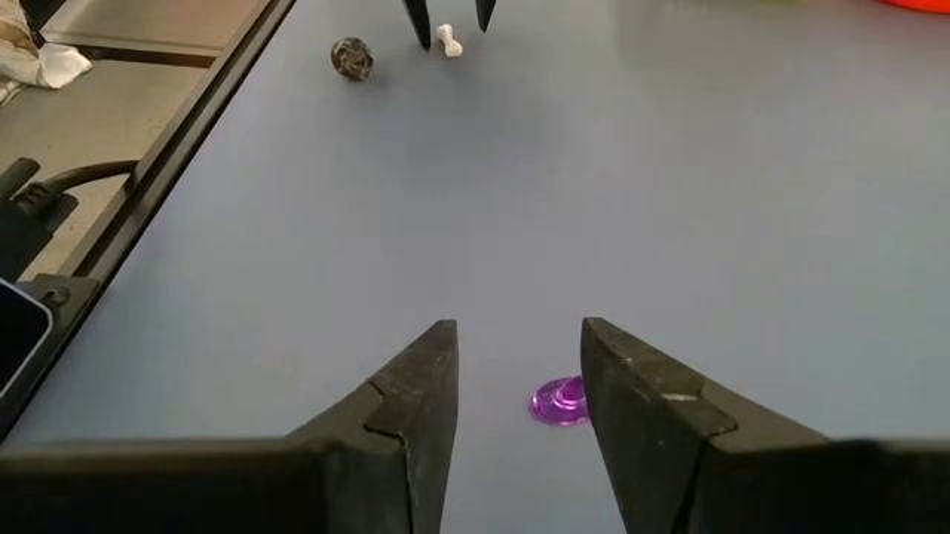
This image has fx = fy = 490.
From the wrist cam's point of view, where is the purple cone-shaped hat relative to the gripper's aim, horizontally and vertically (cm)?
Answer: right: 1.7 centimeters, then down: 3.6 centimeters
